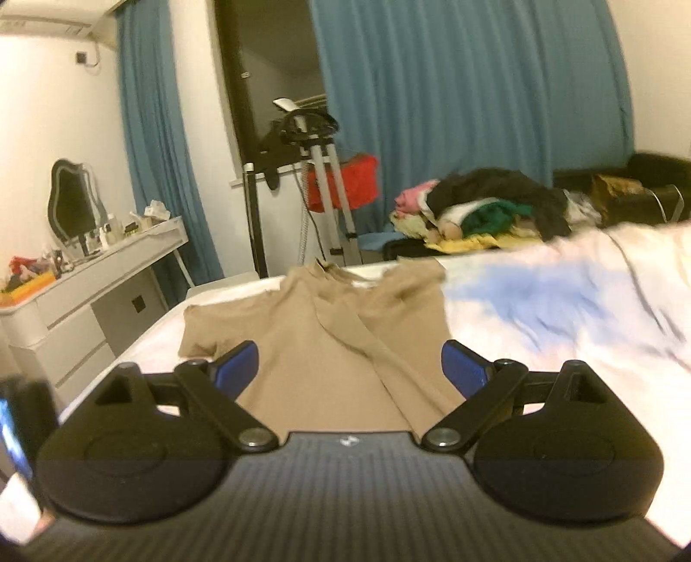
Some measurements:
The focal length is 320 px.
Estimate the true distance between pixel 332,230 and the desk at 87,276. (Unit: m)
About 1.09 m, straight-line.
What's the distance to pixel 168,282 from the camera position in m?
1.91 m from the camera.
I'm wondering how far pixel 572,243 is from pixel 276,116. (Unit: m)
It's about 1.74 m.
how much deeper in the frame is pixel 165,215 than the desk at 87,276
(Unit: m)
Estimated 0.70 m.
